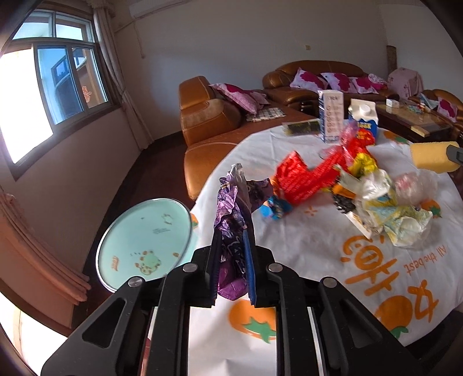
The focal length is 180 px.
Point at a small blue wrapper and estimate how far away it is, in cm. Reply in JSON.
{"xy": [275, 208], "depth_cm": 23.9}
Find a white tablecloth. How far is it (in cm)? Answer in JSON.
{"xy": [304, 240], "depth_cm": 21.0}
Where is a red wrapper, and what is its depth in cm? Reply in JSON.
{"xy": [304, 179], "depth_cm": 25.1}
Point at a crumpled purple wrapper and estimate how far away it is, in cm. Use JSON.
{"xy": [233, 214], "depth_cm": 13.8}
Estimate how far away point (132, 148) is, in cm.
213.0
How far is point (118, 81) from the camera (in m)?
1.70
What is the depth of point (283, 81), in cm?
208.4
